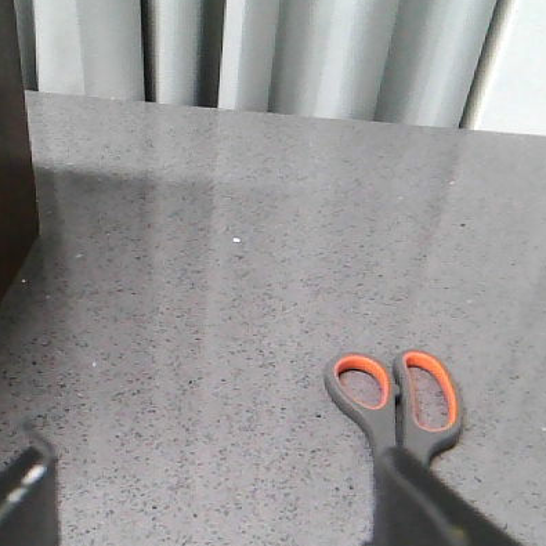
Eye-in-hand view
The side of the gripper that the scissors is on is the right.
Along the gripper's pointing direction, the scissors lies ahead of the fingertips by 8.8 inches.
